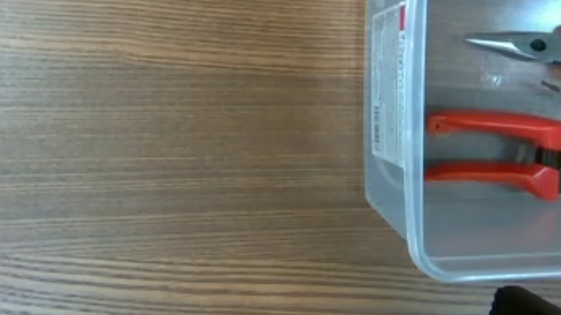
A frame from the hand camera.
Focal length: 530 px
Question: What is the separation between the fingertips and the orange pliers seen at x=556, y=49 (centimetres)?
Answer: roughly 32.1cm

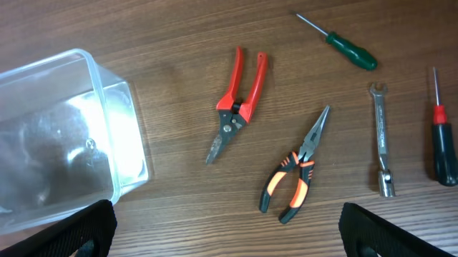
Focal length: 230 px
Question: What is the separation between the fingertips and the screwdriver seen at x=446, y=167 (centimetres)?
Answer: roughly 32.6cm

